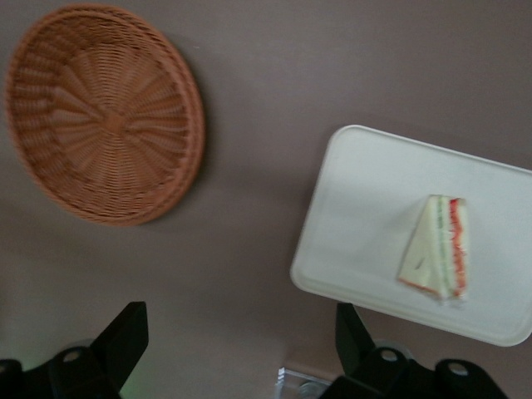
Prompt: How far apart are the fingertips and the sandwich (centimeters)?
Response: About 41.0 cm

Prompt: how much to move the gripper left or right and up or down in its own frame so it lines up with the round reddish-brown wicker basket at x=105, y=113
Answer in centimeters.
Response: Left: 23.0 cm, up: 13.3 cm

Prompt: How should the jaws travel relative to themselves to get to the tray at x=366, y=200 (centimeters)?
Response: Right: 15.8 cm, up: 0.5 cm, forward: 31.2 cm

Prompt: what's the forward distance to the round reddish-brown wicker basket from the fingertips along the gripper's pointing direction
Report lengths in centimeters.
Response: About 34.4 cm

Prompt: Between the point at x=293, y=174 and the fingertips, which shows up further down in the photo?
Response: The fingertips

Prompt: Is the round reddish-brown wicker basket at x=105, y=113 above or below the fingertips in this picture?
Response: Above

